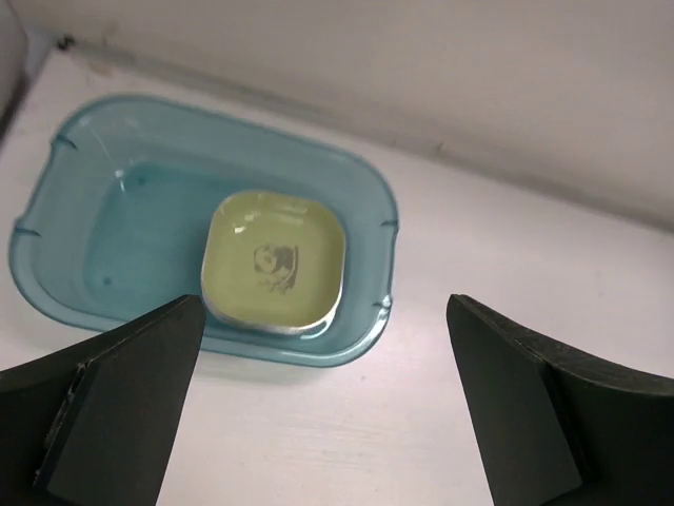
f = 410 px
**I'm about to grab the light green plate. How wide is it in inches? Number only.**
5.9

